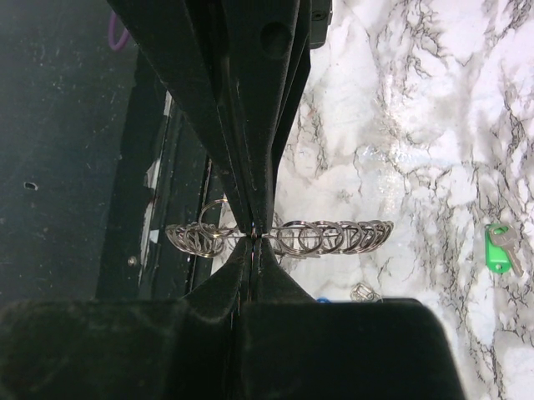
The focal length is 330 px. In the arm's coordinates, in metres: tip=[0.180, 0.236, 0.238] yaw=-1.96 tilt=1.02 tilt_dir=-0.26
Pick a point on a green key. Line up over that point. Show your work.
Green key: pixel (497, 262)
Where the gripper would land: (303, 245)
Error right in the image ≈ 0.196 m
Error up in the image ≈ -0.018 m
Image right, in the arm's axes = (cos(yaw), sin(yaw)) = (cos(-1.96), sin(-1.96)) = (-0.379, -0.925)
Image up, in the arm's axes = (-sin(yaw), cos(yaw)) = (0.925, -0.379)
Move = error right × image right + error up × image up = 0.196 × (-0.379, -0.925) + (-0.018) × (0.925, -0.379) = (-0.091, -0.174) m
New position = tip + move = (0.180, 0.236) + (-0.091, -0.174) = (0.089, 0.062) m
Distance to move = √((-0.091)² + (-0.174)²) = 0.196 m
Lined up to begin with (within 0.02 m)? 0.196 ≥ 0.02, so no
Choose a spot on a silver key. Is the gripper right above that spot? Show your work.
Silver key: pixel (503, 235)
Where the gripper would land: (303, 245)
Error right in the image ≈ 0.203 m
Error up in the image ≈ 0.009 m
Image right, in the arm's axes = (cos(yaw), sin(yaw)) = (cos(-1.96), sin(-1.96)) = (-0.379, -0.925)
Image up, in the arm's axes = (-sin(yaw), cos(yaw)) = (0.925, -0.379)
Move = error right × image right + error up × image up = 0.203 × (-0.379, -0.925) + 0.009 × (0.925, -0.379) = (-0.069, -0.191) m
New position = tip + move = (0.180, 0.236) + (-0.069, -0.191) = (0.111, 0.045) m
Distance to move = √((-0.069)² + (-0.191)²) = 0.203 m
Lined up (within 0.02 m)? 0.203 ≥ 0.02, so no
